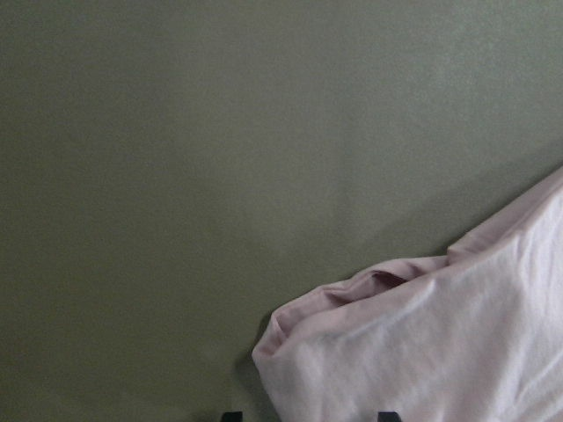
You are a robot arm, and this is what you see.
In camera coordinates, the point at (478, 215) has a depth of 17.7 centimeters.
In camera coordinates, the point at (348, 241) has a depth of 16.8 centimeters.
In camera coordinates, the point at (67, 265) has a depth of 15.1 centimeters.
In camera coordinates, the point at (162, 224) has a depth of 15.6 centimeters.
